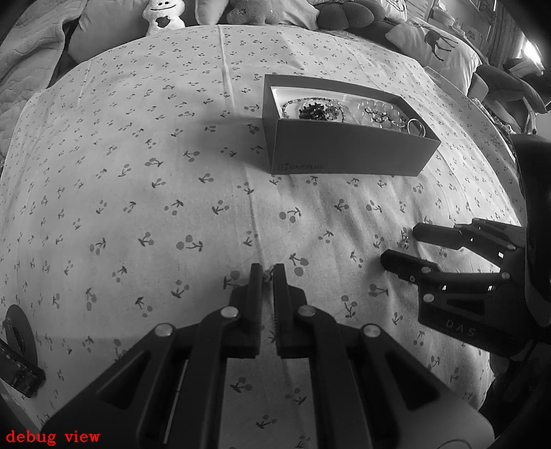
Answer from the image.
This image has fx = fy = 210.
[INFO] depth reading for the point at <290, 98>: 18.5 cm
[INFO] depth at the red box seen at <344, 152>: 16.2 cm
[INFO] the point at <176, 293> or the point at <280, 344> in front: the point at <280, 344>
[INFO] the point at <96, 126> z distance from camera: 19.2 cm
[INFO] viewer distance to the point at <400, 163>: 17.8 cm
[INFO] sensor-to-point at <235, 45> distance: 29.7 cm
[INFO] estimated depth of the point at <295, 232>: 15.1 cm
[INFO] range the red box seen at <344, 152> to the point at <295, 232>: 8.0 cm
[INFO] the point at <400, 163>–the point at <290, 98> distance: 12.8 cm
